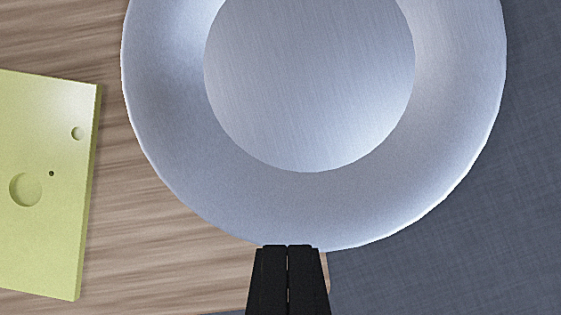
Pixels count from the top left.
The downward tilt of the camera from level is 82 degrees.
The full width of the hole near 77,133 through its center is 1.0 centimetres.
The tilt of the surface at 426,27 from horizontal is 18 degrees.
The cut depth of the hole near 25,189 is 0.6 centimetres.
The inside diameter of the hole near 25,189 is 2.6 centimetres.
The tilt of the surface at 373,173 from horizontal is 18 degrees.
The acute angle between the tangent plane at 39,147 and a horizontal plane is 0 degrees.
